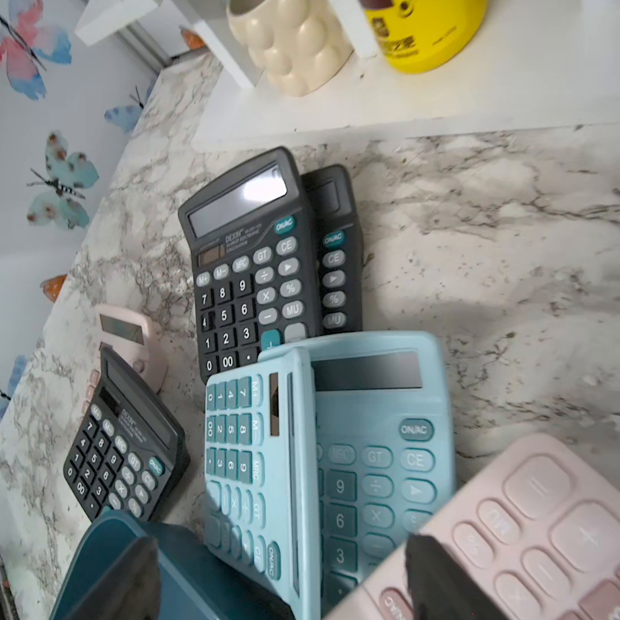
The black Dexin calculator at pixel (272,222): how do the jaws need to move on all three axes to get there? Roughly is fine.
left: 0cm / up: 4cm / forward: 22cm

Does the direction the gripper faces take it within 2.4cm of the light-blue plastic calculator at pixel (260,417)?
no

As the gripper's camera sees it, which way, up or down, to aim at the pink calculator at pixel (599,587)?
down

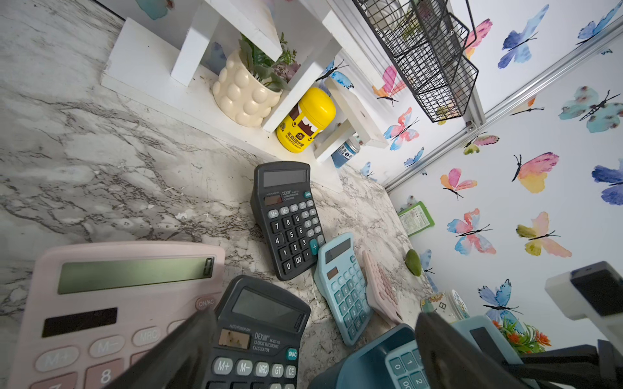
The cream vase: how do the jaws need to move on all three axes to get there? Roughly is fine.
left: 11cm / up: 6cm / forward: 32cm

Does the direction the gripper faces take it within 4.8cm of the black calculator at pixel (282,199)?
no

